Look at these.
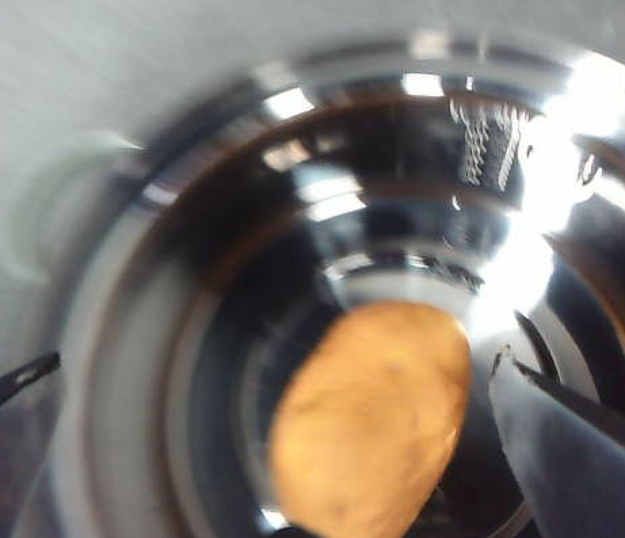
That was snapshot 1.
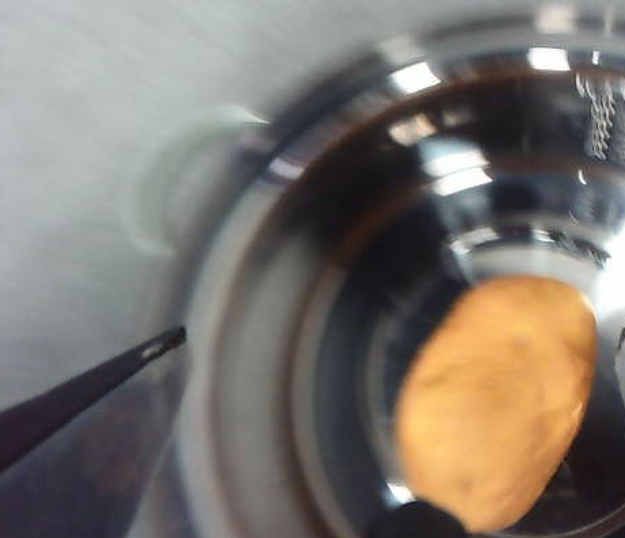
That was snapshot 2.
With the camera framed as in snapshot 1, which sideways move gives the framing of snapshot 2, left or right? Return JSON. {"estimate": "left"}
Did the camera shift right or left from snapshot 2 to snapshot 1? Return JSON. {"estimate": "right"}
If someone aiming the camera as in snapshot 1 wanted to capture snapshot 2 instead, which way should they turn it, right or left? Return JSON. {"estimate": "left"}
